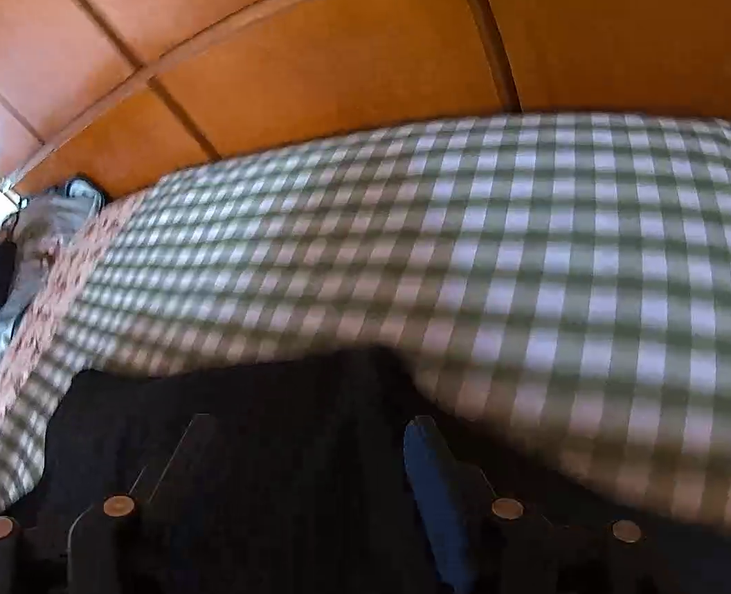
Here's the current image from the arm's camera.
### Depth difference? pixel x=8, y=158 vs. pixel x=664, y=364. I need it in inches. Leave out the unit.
20.4

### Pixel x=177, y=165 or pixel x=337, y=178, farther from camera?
pixel x=177, y=165

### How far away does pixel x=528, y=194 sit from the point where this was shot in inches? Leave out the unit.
10.4

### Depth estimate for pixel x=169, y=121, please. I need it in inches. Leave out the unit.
20.0

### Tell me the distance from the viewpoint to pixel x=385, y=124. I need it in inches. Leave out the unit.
16.8

